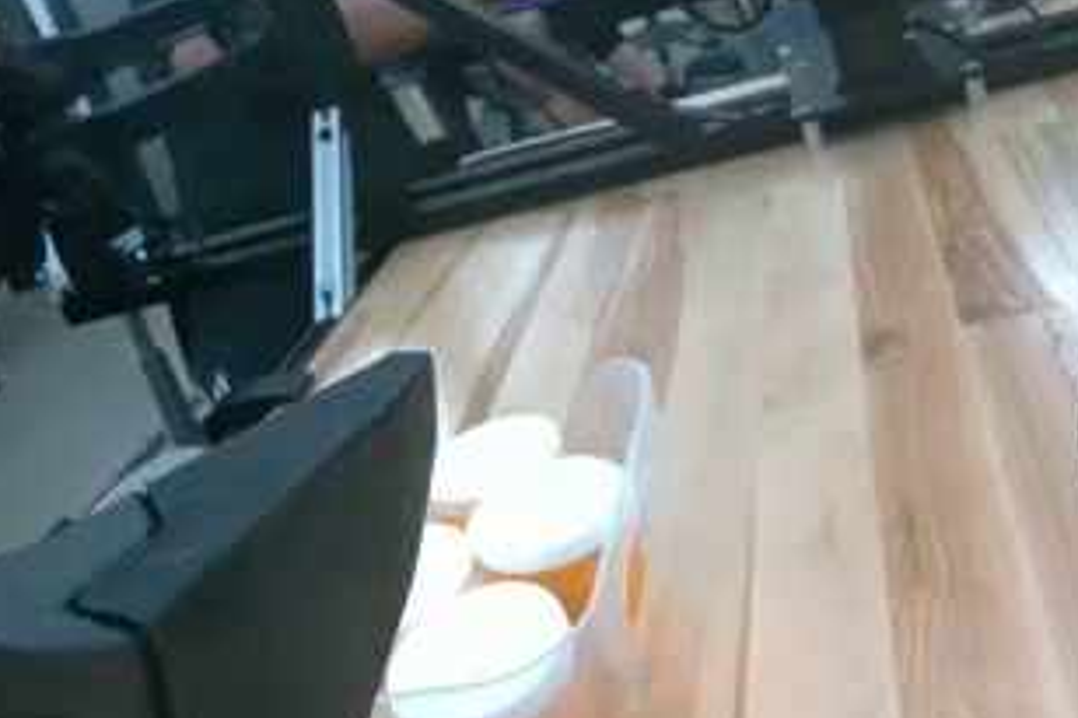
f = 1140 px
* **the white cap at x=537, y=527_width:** 0.043 metres.
